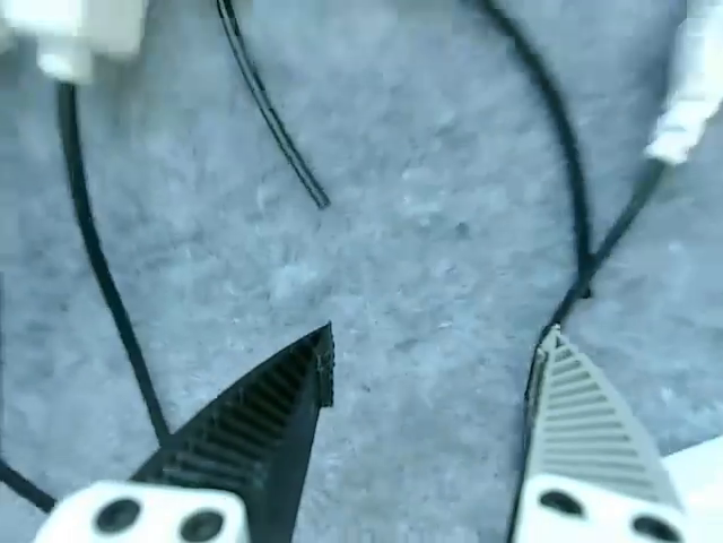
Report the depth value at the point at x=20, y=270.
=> approximately 15.3cm
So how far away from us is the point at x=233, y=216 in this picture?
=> approximately 14.3cm
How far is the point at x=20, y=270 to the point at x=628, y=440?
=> approximately 16.3cm
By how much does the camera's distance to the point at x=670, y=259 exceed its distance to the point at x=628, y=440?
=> approximately 5.1cm
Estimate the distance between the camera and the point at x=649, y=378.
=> approximately 14.9cm
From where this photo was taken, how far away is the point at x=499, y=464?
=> approximately 16.0cm
